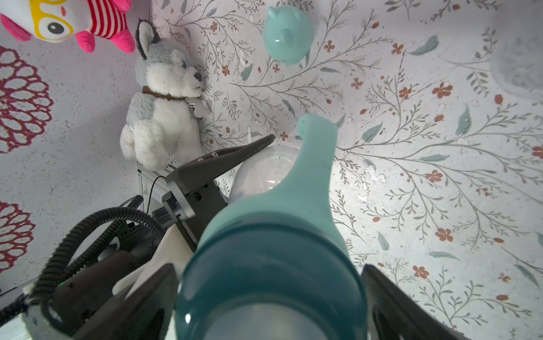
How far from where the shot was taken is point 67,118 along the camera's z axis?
0.46 meters

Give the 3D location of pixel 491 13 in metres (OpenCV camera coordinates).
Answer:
(0.219, -0.145, 0.197)

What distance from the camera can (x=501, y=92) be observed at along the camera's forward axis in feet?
0.68

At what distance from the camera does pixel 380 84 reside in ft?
0.85

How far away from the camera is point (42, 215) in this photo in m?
0.48

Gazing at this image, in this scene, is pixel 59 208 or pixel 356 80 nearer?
pixel 356 80

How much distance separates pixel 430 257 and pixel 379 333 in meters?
0.27

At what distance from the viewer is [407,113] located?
0.25 meters

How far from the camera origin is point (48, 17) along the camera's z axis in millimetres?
309

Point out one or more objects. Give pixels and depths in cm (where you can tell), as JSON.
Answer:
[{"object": "grey plush husky", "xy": [164, 105], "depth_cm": 36.5}, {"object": "dark teal collar", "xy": [270, 282]}, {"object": "mint two-handled ring", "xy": [316, 161]}, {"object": "mint eared dome cap", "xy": [288, 34], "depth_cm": 25.6}]

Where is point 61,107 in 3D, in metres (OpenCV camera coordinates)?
(-0.472, -0.130, 0.438)

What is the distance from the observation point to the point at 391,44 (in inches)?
9.55

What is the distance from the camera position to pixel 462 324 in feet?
0.93

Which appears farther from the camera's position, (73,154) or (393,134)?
(73,154)

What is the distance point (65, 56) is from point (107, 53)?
3.17 inches

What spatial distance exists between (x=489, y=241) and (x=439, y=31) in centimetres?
23.5

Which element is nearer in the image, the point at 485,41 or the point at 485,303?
the point at 485,41

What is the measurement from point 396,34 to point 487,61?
0.302 feet
